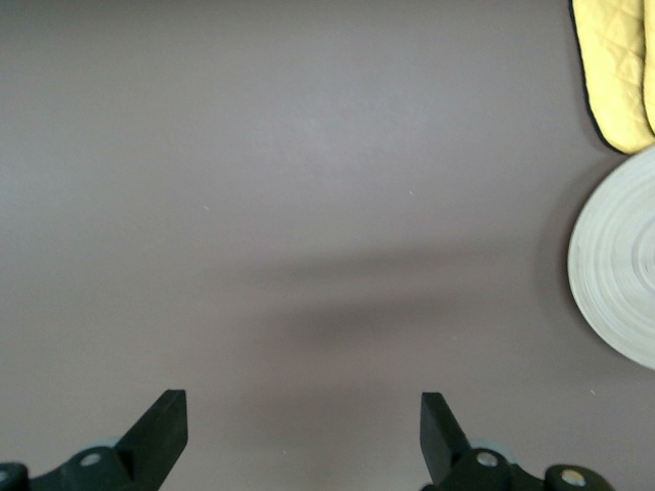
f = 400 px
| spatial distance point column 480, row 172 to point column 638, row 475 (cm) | 50.0 |
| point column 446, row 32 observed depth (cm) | 49.1 |
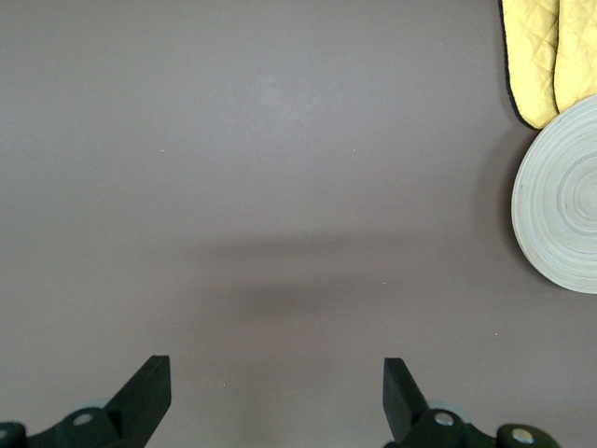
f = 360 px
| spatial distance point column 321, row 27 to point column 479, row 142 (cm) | 28.6 |
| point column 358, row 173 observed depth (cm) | 54.1 |
